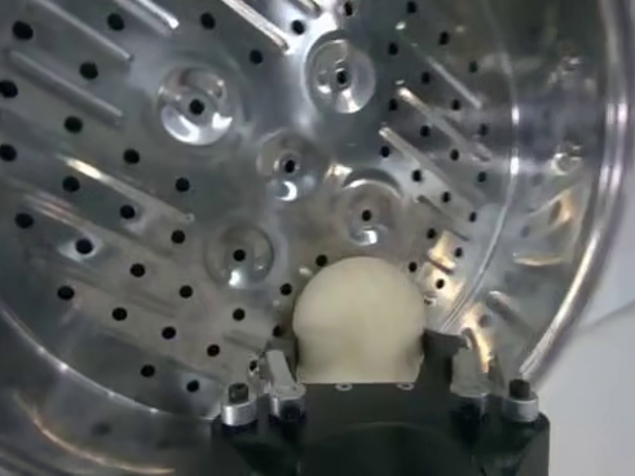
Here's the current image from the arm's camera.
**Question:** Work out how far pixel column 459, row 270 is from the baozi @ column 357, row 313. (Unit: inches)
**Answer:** 3.1 inches

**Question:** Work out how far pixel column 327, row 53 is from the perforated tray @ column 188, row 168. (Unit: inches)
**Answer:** 3.5 inches

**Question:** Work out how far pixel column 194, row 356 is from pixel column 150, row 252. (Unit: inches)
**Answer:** 2.3 inches

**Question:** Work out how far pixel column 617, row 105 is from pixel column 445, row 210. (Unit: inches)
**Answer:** 3.9 inches

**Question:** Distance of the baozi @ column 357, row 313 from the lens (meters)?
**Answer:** 0.227 meters

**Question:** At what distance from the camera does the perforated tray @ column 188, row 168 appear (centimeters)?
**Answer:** 20.4 centimeters

